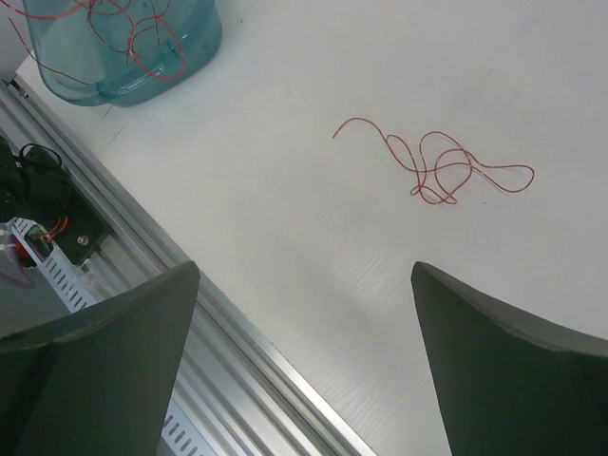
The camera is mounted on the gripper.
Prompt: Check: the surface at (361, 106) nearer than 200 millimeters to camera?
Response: No

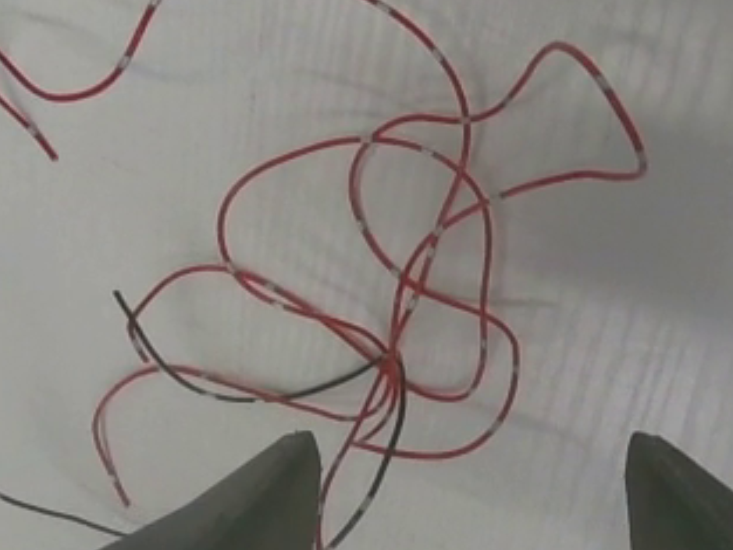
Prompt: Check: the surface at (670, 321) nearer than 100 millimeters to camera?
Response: No

